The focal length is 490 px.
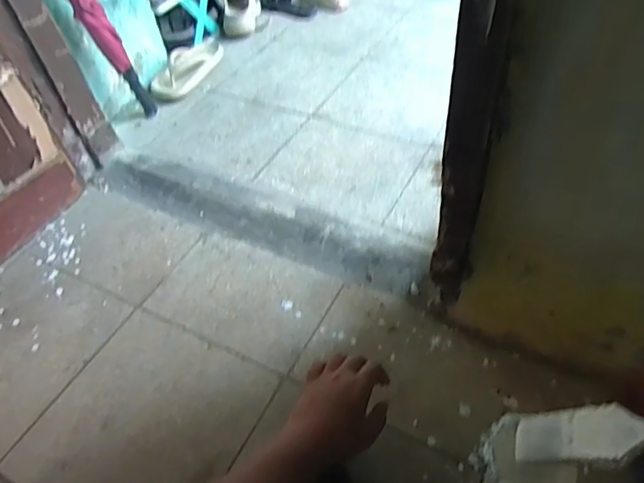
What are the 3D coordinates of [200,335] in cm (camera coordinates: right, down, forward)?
(-20.3, 15.7, 82.7)

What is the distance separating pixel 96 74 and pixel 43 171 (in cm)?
33.2

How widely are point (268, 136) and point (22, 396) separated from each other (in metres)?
0.72

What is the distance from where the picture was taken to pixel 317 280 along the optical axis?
2.877 feet

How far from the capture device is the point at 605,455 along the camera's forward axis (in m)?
0.43

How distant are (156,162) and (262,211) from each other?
31.2cm

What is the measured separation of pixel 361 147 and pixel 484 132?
0.64 metres

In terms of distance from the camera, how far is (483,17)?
412 mm

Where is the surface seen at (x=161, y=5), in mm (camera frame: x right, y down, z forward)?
(-442, -648, 1363)

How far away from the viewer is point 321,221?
95.2cm

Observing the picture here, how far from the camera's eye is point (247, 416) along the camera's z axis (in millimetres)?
718

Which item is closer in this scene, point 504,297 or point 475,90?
point 475,90

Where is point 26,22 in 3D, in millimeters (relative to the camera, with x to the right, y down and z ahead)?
(-544, -403, 916)

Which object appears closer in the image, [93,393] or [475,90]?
[475,90]

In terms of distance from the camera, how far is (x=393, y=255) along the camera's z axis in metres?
0.88

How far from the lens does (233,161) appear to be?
1129mm

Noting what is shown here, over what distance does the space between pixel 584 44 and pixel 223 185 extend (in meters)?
0.78

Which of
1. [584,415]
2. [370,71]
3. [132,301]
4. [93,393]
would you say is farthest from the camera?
[370,71]

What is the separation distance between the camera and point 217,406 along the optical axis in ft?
2.38

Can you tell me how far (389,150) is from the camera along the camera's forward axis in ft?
3.68

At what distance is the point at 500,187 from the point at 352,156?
22.91 inches

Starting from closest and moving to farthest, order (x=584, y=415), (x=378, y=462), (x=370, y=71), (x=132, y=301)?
(x=584, y=415) → (x=378, y=462) → (x=132, y=301) → (x=370, y=71)

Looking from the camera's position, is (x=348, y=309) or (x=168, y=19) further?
(x=168, y=19)
